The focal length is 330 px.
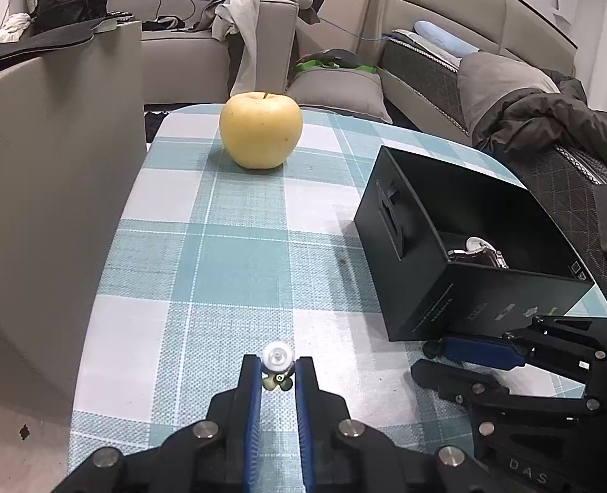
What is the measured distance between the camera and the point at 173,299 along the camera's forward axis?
178mm

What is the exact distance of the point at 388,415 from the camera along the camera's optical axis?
0.153m

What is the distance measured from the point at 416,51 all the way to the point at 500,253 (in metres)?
1.330

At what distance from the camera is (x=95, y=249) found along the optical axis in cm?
27.7

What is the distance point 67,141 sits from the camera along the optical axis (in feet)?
0.658

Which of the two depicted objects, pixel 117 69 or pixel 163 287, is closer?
pixel 163 287

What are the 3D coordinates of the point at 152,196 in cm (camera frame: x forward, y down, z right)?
(24.3, -4.4, -12.2)

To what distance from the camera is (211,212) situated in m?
0.241

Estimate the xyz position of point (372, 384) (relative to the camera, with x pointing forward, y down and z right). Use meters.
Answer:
(0.166, 0.075, 0.040)

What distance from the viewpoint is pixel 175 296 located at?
18.0 cm

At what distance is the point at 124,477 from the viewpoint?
5.3 centimetres

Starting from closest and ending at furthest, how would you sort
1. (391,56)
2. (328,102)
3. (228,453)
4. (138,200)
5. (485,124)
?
(228,453) < (138,200) < (485,124) < (328,102) < (391,56)

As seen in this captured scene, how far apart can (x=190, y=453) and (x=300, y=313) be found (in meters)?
0.133

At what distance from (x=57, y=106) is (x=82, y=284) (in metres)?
0.167

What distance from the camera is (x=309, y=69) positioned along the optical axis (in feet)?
4.642

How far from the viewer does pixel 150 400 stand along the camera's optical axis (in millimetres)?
133

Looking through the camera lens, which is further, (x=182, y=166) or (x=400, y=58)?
(x=400, y=58)

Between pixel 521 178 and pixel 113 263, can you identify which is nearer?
pixel 113 263

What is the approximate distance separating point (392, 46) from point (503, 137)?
1041 mm

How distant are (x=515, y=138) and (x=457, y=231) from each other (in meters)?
0.620

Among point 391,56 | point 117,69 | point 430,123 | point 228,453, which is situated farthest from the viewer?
point 391,56

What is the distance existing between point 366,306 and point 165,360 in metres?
0.128

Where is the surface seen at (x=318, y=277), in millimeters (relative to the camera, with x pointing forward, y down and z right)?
(215, 21, 10)
